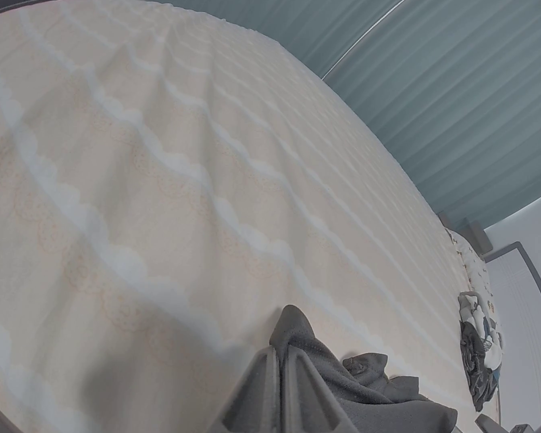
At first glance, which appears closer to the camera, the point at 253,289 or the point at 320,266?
the point at 253,289

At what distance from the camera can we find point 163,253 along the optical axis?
107 mm

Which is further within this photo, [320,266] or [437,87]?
[437,87]

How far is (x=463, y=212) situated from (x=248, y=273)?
192.1cm

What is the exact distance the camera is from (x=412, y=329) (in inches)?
9.06

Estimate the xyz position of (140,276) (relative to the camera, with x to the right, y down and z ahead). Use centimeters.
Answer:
(-6.6, 2.8, 9.3)

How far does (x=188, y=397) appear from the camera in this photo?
0.07 metres

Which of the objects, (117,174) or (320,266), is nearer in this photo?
(117,174)

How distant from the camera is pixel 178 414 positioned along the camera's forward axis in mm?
65

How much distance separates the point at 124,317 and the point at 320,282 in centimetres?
14.5

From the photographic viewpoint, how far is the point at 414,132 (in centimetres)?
116.0

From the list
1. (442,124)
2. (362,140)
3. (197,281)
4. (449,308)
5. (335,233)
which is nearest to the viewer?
(197,281)

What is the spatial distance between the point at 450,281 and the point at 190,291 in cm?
80.1

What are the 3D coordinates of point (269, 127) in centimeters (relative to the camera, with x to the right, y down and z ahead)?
(-0.1, -11.7, 26.8)

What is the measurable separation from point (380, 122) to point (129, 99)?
145.4cm

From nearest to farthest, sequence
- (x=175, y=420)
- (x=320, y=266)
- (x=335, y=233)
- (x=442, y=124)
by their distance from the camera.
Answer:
1. (x=175, y=420)
2. (x=320, y=266)
3. (x=335, y=233)
4. (x=442, y=124)

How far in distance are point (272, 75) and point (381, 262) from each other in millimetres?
454

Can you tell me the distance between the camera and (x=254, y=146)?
0.22 meters

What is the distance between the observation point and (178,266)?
108 millimetres

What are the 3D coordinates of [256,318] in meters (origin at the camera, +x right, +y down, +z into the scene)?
(-0.009, 0.062, 0.118)

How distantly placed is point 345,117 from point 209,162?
0.70 metres

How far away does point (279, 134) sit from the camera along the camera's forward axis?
274mm

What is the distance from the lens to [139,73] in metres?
0.17
